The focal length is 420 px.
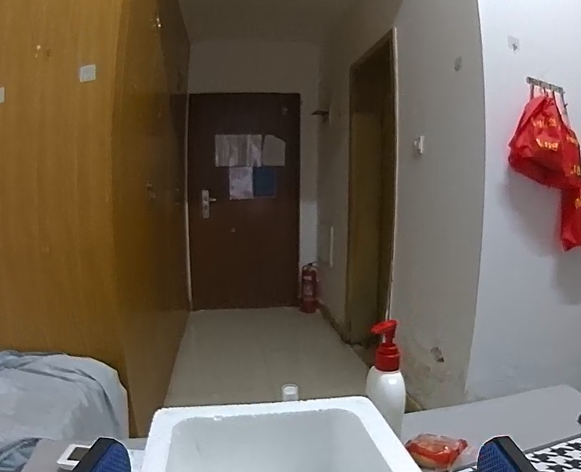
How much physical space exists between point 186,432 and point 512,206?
4.626 ft

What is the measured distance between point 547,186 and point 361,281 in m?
1.676

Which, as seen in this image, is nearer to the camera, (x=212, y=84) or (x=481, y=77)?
(x=481, y=77)

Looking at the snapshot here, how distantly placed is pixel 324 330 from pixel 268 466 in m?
3.014

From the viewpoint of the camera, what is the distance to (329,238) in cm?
341.2

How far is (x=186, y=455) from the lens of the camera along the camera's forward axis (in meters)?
0.282

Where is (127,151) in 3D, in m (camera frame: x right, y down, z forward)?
(-0.611, -0.337, 1.496)

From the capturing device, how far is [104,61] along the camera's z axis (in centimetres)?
122.2

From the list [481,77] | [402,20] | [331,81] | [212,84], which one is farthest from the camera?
[212,84]

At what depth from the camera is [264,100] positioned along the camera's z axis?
147.99 inches

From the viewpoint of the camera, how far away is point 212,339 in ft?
9.999

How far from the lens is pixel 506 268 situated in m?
1.382

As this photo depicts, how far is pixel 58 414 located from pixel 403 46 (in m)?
2.152

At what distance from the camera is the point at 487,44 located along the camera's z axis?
4.264 feet

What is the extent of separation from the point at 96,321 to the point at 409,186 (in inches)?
58.65

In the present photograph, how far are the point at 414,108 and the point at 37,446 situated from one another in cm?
192.5

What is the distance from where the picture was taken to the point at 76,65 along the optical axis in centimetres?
120.7

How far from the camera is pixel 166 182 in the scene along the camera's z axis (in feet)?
8.302

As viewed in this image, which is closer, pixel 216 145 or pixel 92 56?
pixel 92 56

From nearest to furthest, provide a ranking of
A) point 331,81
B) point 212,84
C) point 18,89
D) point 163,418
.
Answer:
1. point 163,418
2. point 18,89
3. point 331,81
4. point 212,84

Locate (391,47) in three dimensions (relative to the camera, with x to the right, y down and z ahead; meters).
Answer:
(0.521, -1.037, 2.067)

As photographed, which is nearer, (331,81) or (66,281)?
(66,281)

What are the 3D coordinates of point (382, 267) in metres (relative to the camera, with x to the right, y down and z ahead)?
(0.563, 0.185, 2.537)
